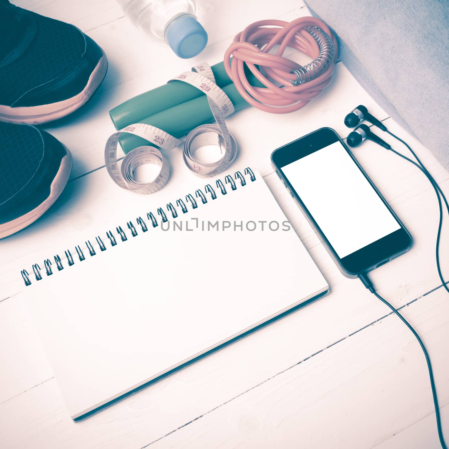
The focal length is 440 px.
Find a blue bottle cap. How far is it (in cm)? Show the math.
Pixel: (186, 36)
Endpoints: (176, 18), (196, 55)
Size in the image = sqrt((196 - 176)**2 + (55 - 18)**2) = 42 px
Physical size ~ 3.6 cm
Depth = focal length * physical size / size in the image = 440 * 3.6 / 42 = 37.7 cm
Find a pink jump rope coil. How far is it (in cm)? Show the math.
Pixel: (281, 65)
Endpoints: (229, 77), (337, 47)
Size in the image = sqrt((337 - 229)**2 + (77 - 47)**2) = 112 px
Physical size ~ 9.5 cm
Depth = focal length * physical size / size in the image = 440 * 9.5 / 112 = 37.3 cm
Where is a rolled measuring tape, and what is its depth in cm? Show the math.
Pixel: (171, 142)
Endpoints: (114, 181), (231, 103)
Size in the image = sqrt((231 - 114)**2 + (181 - 103)**2) = 141 px
Physical size ~ 12.0 cm
Depth = focal length * physical size / size in the image = 440 * 12.0 / 141 = 37.4 cm
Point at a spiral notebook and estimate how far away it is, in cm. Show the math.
Pixel: (167, 287)
Endpoints: (46, 350), (288, 226)
Size in the image = sqrt((288 - 46)**2 + (350 - 226)**2) = 272 px
Physical size ~ 21.5 cm
Depth = focal length * physical size / size in the image = 440 * 21.5 / 272 = 34.8 cm
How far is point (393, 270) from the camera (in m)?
0.354
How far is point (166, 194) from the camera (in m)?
0.381
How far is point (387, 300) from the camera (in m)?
0.348
